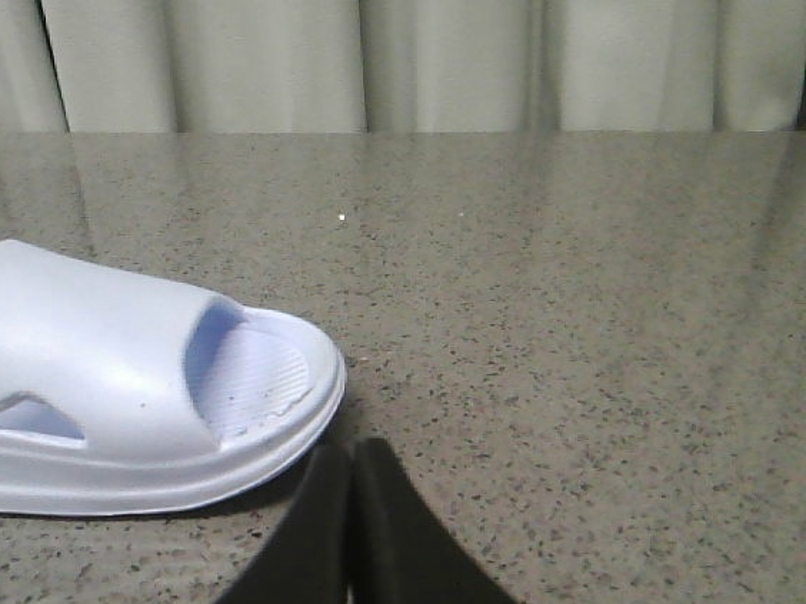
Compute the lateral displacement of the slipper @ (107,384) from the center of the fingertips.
Left 6.9 cm
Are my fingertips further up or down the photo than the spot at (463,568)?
Up
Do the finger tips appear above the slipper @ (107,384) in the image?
No
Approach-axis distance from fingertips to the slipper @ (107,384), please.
Roughly 8.0 cm
